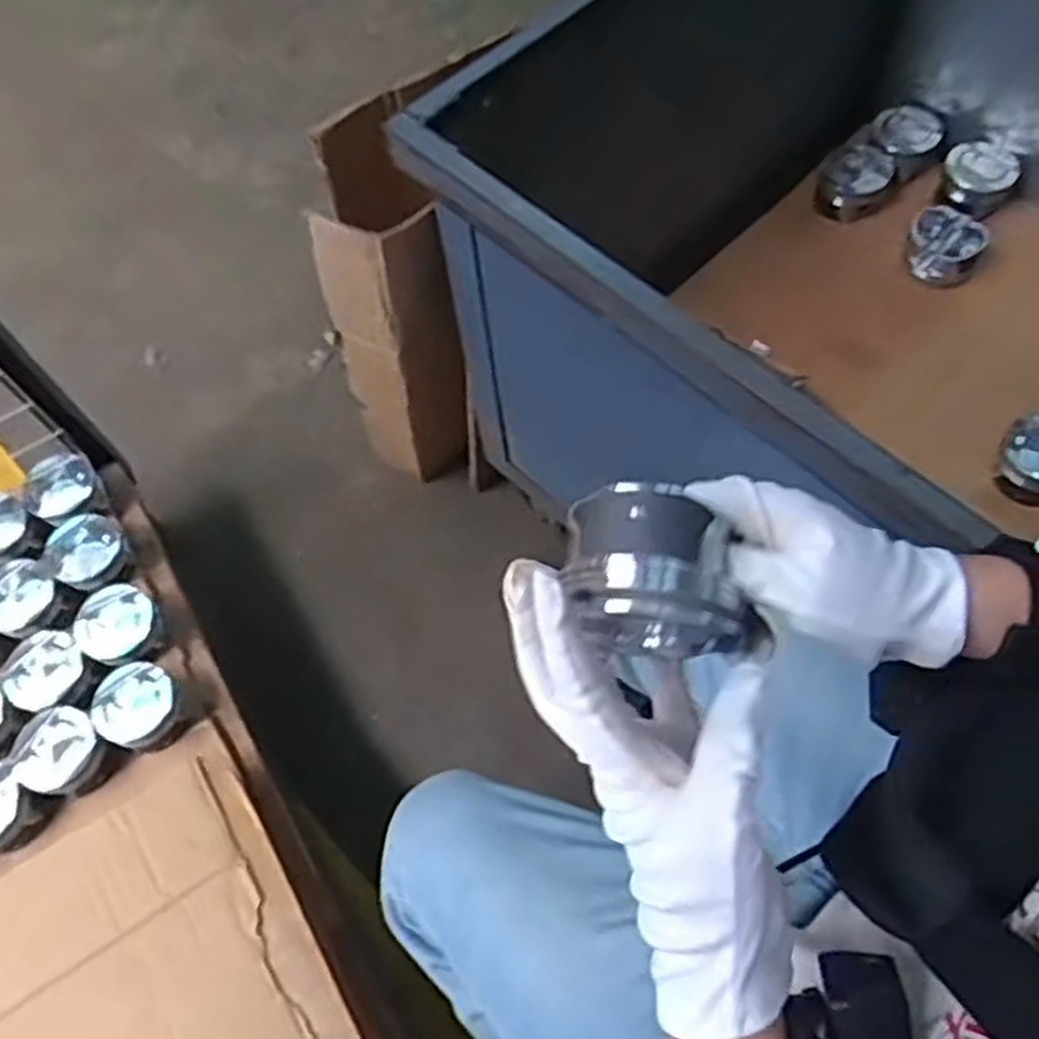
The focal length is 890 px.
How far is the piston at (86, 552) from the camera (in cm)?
103.3
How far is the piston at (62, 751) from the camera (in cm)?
92.8
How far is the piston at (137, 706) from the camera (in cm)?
94.6
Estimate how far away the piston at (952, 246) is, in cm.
105.7
